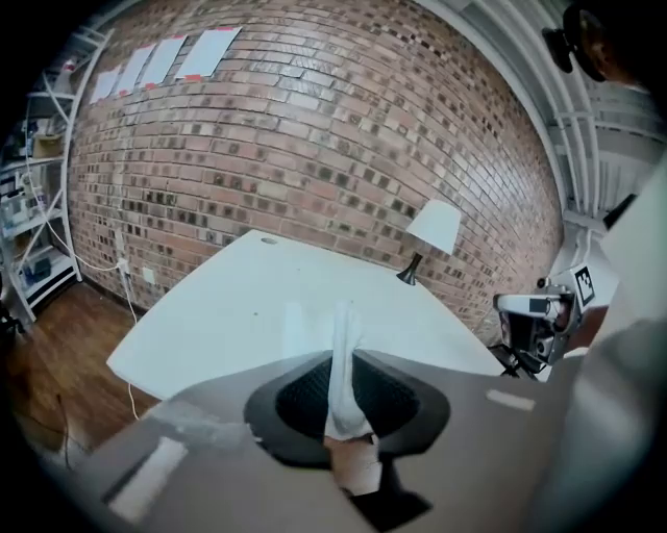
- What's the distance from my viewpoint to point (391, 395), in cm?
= 6.4
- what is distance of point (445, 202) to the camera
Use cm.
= 66.6
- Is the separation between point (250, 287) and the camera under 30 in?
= Yes.
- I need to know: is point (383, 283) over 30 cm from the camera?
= Yes.
